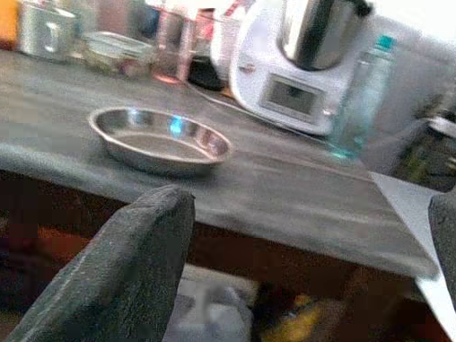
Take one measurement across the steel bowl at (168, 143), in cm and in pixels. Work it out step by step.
Actual size ≈ 14.3 cm
Opposite edges: (93, 129), (229, 156)
Size in the image = sqrt((229 - 93)^2 + (156 - 129)^2) = 139 px
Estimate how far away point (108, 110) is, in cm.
42.7
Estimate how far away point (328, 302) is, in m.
0.466
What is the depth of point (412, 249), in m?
0.427
